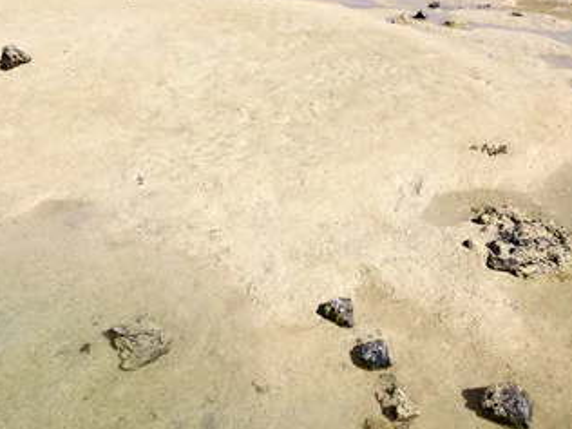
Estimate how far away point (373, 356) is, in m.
6.074
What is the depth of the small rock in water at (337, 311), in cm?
659.4
